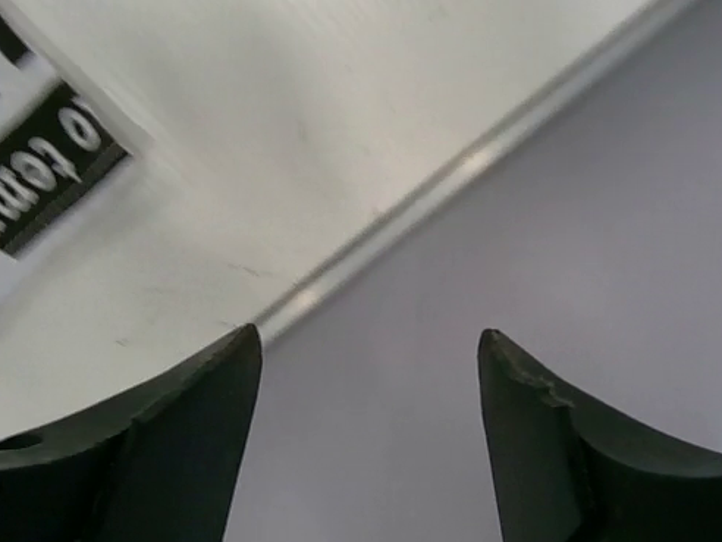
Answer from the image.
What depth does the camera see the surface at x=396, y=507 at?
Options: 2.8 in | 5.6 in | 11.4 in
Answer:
11.4 in
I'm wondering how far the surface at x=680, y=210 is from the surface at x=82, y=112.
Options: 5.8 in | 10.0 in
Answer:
10.0 in
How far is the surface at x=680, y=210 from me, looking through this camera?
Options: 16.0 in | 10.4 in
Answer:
10.4 in
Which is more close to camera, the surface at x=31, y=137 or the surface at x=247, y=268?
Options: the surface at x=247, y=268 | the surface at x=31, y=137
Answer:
the surface at x=31, y=137
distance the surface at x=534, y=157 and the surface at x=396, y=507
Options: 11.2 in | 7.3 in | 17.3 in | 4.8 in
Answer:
7.3 in
